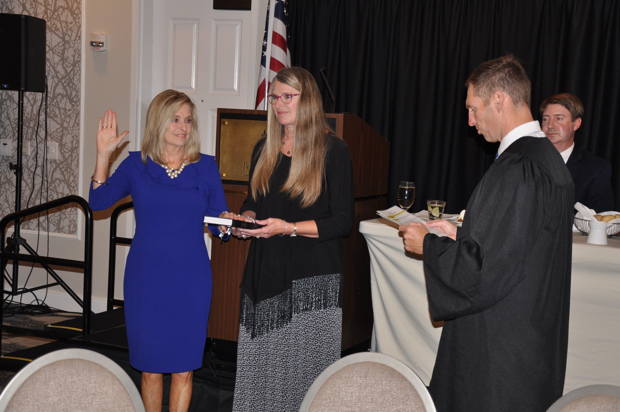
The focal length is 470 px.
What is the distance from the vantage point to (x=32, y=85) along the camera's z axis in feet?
13.5

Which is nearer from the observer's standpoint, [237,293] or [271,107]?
[271,107]

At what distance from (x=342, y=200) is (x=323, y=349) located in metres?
0.66

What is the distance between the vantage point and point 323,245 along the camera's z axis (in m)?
2.07

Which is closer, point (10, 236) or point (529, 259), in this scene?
point (529, 259)

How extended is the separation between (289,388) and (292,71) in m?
1.39

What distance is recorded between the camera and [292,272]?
80.6 inches

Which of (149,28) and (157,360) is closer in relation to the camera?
(157,360)

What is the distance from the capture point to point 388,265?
2.76m

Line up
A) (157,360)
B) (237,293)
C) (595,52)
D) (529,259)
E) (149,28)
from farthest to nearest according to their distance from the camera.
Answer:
(149,28)
(595,52)
(237,293)
(157,360)
(529,259)

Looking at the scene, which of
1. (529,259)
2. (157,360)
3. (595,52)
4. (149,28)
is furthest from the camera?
(149,28)

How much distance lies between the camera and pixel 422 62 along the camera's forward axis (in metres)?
4.01

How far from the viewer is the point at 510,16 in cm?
379

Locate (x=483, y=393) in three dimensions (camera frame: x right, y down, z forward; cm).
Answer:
(52, 56, 141)

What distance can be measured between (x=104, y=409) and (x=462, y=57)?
12.2 feet

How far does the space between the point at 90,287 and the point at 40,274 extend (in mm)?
2725

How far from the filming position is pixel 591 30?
3631mm

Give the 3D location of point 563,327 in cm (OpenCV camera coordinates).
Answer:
(80, 39, 150)

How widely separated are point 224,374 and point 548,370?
197 centimetres

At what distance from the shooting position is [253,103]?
4367 mm

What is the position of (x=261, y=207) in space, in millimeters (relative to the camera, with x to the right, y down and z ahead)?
(-216, 6, 2123)

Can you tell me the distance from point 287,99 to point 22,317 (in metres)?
3.80

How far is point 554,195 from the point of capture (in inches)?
52.5
